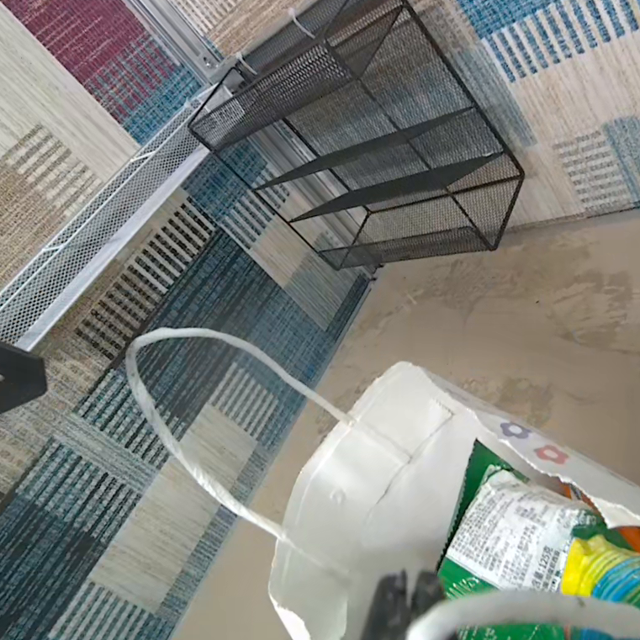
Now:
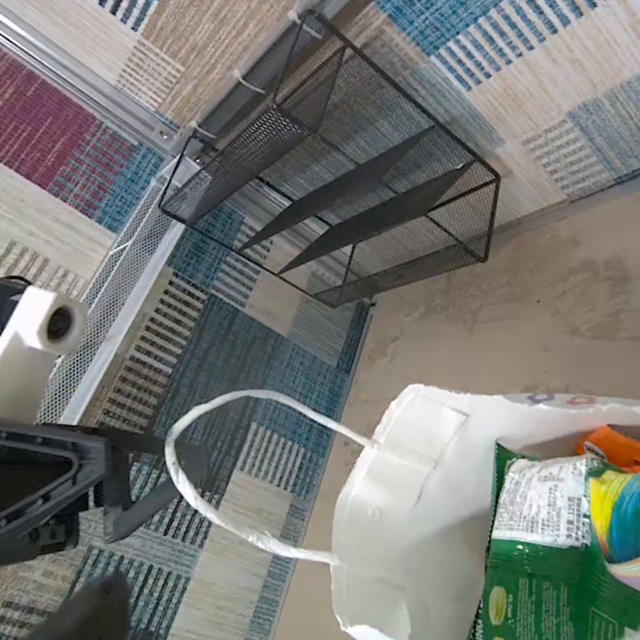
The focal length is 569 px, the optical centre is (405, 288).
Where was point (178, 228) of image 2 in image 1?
[202, 152]
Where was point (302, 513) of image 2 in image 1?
[263, 463]
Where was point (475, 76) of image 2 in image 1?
[521, 69]
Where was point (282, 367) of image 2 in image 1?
[273, 316]
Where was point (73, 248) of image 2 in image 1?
[96, 147]
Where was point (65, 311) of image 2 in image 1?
moved
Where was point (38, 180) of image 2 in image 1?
[76, 73]
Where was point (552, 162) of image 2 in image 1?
[578, 172]
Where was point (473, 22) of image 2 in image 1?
[531, 13]
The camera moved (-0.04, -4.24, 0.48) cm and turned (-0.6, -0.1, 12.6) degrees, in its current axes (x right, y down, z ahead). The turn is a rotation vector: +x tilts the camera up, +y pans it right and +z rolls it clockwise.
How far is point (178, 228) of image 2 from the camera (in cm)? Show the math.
In image 1: (202, 152)
Lens distortion: small, but non-square pixels can throw off triangulation
Depth ≈ 78.1 cm
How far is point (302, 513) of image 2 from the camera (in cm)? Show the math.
In image 1: (263, 463)
Lens distortion: small, but non-square pixels can throw off triangulation
Depth ≈ 91.7 cm
